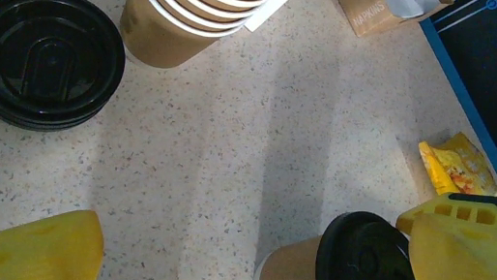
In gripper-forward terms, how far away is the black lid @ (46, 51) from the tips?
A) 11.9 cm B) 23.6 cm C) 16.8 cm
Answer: C)
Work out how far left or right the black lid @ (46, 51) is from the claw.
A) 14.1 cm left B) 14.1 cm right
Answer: A)
